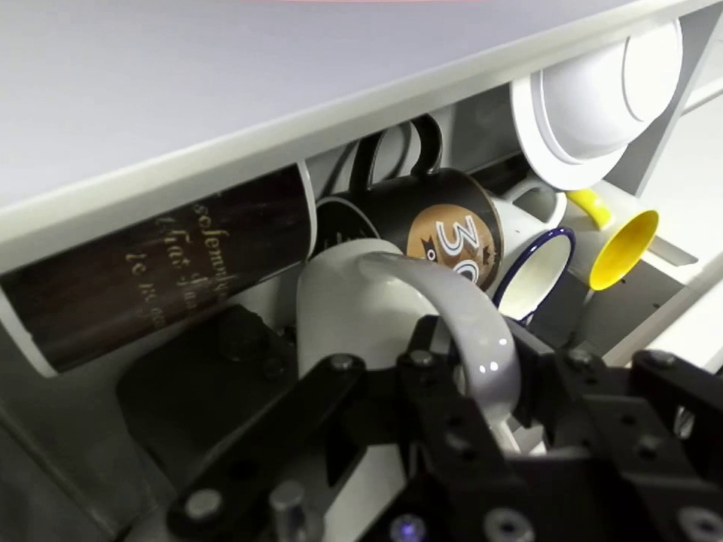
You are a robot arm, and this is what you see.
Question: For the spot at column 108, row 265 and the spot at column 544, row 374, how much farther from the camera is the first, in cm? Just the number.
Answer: 2.5

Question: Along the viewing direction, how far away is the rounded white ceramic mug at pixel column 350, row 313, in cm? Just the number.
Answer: 18.7

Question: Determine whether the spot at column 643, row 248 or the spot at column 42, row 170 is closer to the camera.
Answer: spot at column 42, row 170

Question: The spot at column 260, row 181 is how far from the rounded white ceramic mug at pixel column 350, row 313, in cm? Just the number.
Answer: 5.6

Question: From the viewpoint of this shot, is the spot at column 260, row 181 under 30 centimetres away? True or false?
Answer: true

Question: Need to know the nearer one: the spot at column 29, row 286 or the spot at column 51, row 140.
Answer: spot at column 51, row 140

